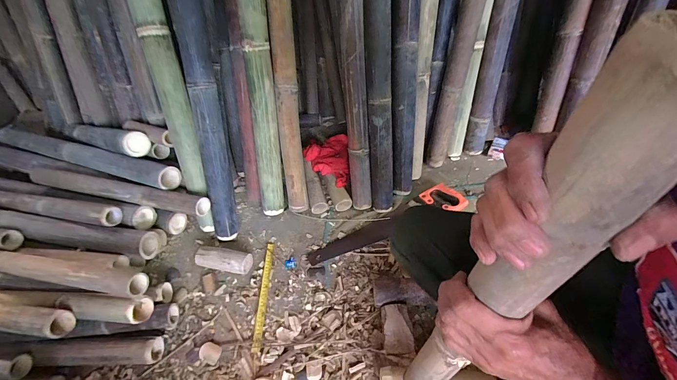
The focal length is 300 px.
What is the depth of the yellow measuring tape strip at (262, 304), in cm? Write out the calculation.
Endpoints: (270, 242), (255, 354)
True size ≈ 31.0 cm
Apparent size = √((270 - 255)² + (354 - 242)²) = 113 px
Depth = focal length · true size / apparent size = 300 · 31.0 / 113 = 82.3 cm
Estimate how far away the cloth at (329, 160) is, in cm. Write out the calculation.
Endpoints: (339, 134), (339, 188)
True size ≈ 18.8 cm
Apparent size = 188 - 134 = 54 px
Depth = focal length · true size / apparent size = 300 · 18.8 / 54 = 104.4 cm
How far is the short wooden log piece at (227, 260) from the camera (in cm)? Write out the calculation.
Endpoints: (195, 253), (252, 266)
True size ≈ 16.9 cm
Apparent size = √((252 - 195)² + (266 - 253)²) = 58 px
Depth = focal length · true size / apparent size = 300 · 16.9 / 58 = 87.4 cm
